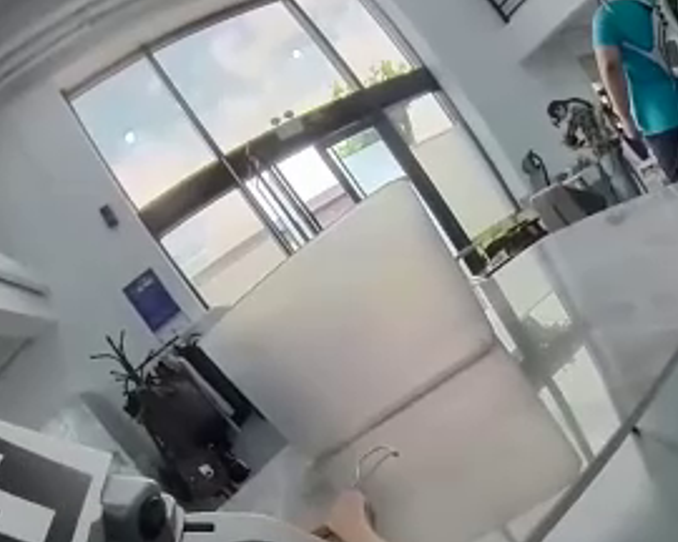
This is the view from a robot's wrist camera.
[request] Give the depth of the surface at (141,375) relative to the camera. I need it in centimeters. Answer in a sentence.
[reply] Relative to the camera, the surface at (141,375) sits at a depth of 281.6 cm.
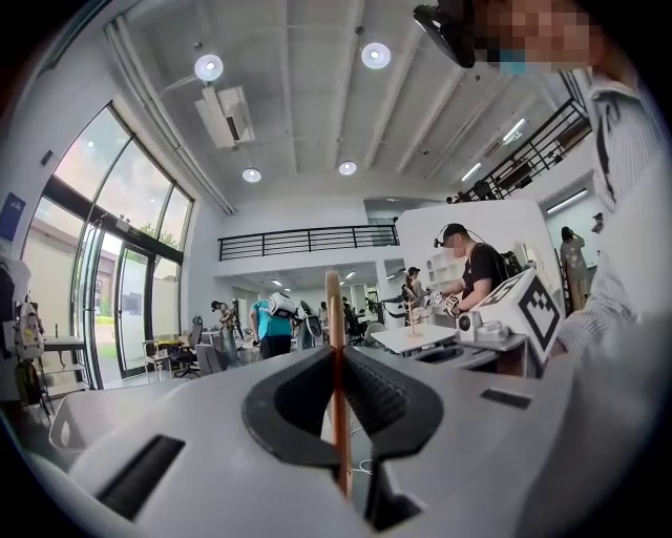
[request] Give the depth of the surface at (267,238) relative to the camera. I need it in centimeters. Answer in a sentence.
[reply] Relative to the camera, the surface at (267,238) sits at a depth of 500.4 cm.
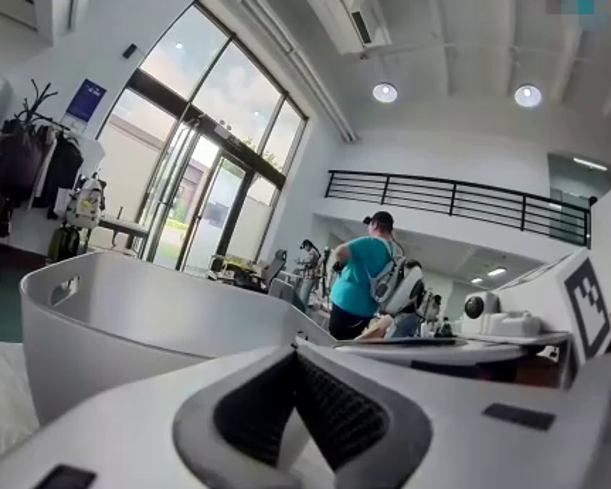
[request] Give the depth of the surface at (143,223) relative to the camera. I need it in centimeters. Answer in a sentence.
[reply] Relative to the camera, the surface at (143,223) sits at a depth of 256.4 cm.
